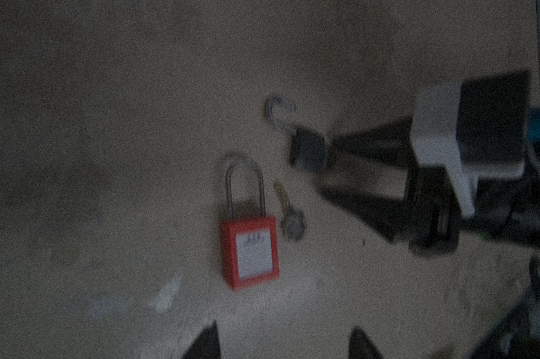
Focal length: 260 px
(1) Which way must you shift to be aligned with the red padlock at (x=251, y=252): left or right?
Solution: left
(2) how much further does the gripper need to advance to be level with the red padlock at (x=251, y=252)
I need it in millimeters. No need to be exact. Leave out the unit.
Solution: 90
